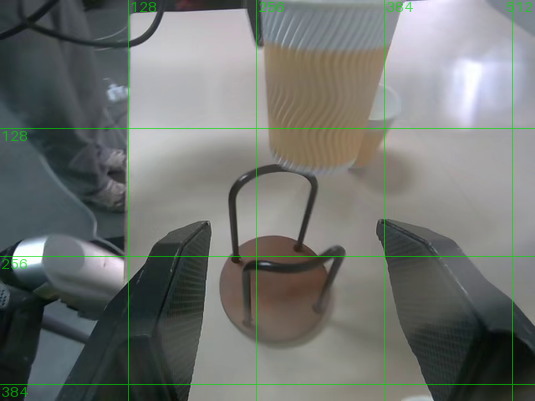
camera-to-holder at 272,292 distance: 300mm.
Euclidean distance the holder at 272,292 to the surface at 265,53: 208mm.
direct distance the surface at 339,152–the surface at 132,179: 277mm.
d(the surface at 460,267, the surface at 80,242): 507mm.
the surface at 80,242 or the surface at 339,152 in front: The surface at 339,152.
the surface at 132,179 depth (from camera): 381mm.
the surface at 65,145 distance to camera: 964mm.
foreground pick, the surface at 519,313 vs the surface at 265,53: The surface at 519,313.
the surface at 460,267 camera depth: 68mm.
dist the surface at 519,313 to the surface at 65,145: 1116mm.
